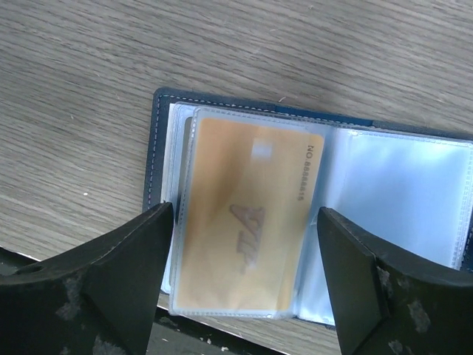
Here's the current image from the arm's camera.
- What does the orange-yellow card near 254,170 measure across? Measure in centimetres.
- Looks like 5.5cm.
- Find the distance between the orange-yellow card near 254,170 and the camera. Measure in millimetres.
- I'd estimate 140mm.
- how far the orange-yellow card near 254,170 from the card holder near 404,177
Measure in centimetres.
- They're about 6.3cm apart.
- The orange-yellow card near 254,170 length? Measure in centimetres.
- I make the orange-yellow card near 254,170 about 8.8cm.
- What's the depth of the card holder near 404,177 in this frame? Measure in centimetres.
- The depth is 13.2cm.
